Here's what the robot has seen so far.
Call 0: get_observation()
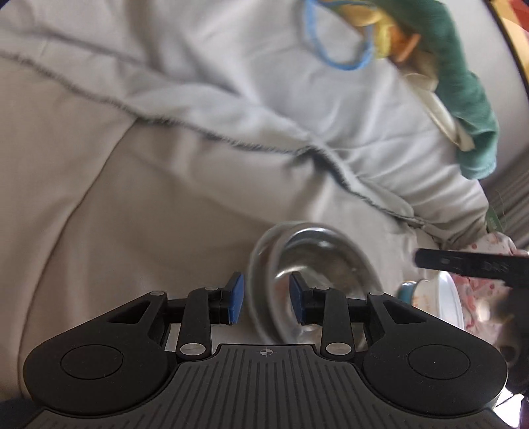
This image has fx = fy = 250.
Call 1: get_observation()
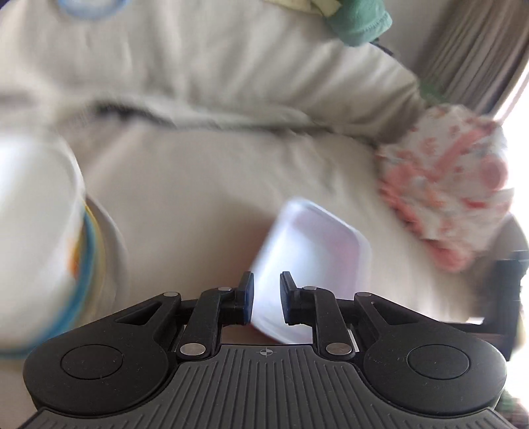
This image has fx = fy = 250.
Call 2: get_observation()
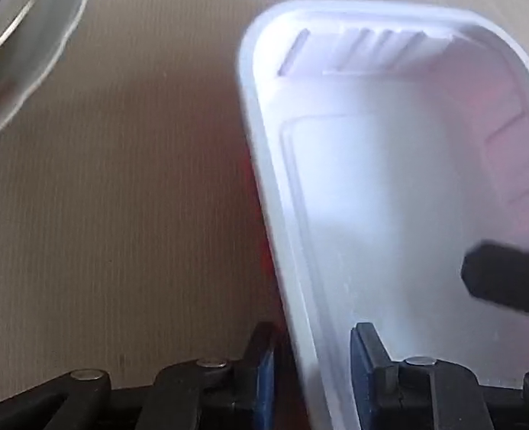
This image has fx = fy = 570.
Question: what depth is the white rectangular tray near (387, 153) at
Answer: 0.188 metres from the camera.

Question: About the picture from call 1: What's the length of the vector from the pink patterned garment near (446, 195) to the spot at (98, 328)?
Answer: Roughly 0.629 metres in a straight line.

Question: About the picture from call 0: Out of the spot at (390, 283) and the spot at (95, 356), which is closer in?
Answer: The spot at (95, 356), it seems.

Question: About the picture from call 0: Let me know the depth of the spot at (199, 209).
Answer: Roughly 0.288 metres from the viewpoint.

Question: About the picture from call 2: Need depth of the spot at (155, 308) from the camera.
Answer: I'd estimate 0.166 metres.

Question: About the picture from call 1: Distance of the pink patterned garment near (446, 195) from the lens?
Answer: About 0.461 metres from the camera.

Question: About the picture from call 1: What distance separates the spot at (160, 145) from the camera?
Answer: Somewhere near 0.334 metres.

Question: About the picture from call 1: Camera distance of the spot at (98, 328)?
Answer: Roughly 0.061 metres.

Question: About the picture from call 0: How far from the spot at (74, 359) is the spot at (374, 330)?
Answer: Approximately 0.097 metres.

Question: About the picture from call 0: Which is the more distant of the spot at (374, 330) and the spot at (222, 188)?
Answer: The spot at (222, 188) is more distant.

